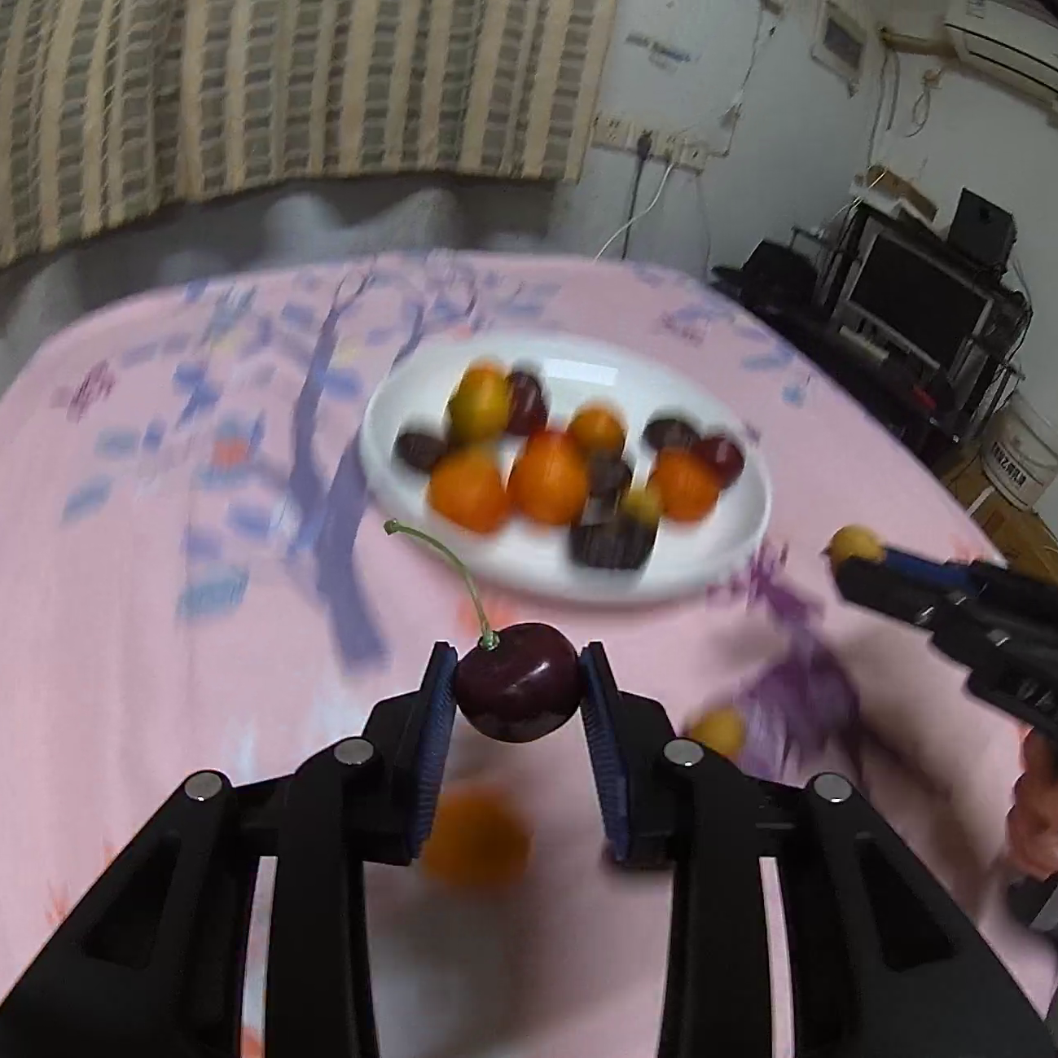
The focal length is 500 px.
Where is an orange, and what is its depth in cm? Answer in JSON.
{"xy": [466, 489], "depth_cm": 23.8}
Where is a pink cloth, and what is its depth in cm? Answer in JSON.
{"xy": [149, 592], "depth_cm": 20.4}
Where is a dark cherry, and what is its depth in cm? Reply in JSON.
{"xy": [715, 449], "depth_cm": 29.3}
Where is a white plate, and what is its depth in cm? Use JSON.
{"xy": [574, 361], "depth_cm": 38.4}
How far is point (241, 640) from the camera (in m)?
0.202
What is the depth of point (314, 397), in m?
0.327
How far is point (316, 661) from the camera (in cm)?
20.5
